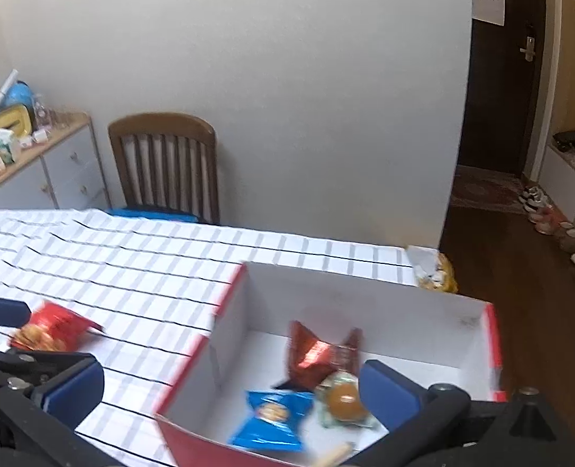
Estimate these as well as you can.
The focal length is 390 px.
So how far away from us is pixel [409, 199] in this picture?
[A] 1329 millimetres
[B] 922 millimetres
[A]
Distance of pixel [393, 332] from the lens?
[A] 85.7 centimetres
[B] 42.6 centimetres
[B]
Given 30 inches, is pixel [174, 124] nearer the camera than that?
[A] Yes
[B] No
[B]
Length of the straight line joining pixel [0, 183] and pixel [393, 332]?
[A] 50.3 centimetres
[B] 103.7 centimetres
[B]
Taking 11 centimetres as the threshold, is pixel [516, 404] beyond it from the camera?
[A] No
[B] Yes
[A]
